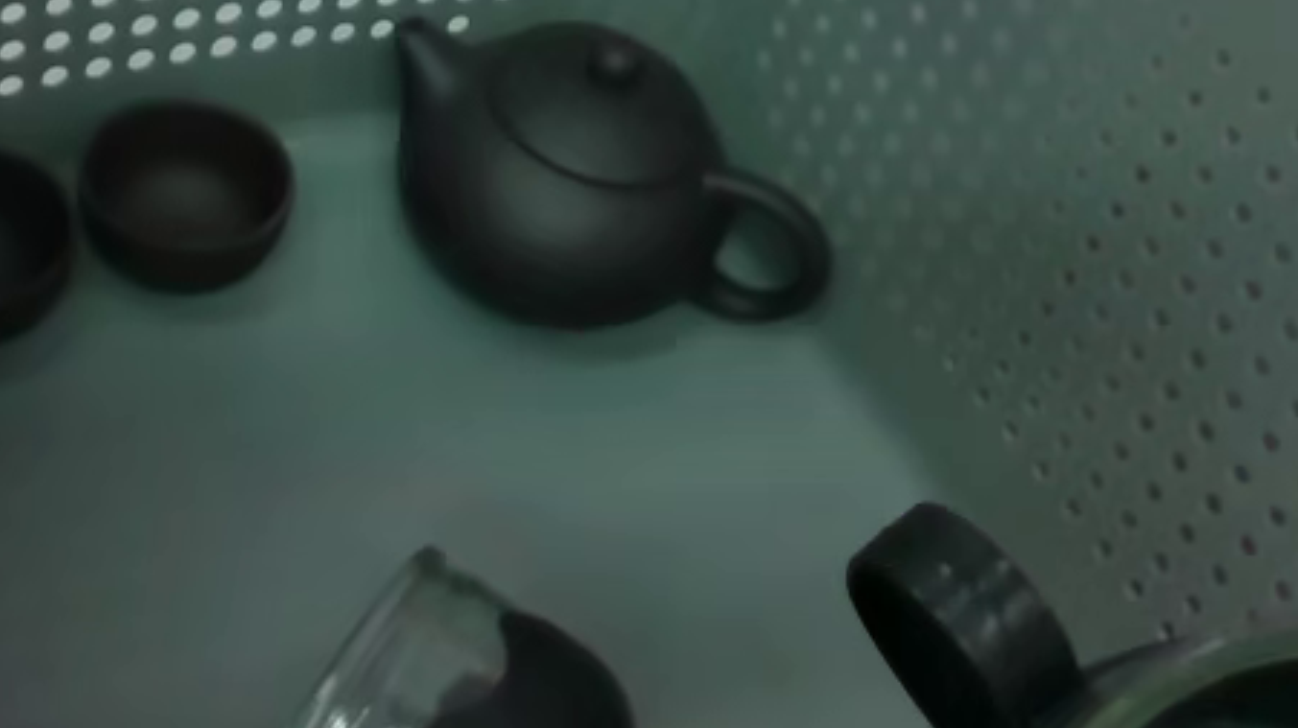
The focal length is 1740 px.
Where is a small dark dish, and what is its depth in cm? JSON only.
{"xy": [188, 182], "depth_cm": 39.9}
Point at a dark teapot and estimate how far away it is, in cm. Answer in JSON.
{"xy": [574, 197], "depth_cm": 38.8}
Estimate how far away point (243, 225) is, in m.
0.40
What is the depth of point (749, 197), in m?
0.41
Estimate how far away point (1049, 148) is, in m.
0.36
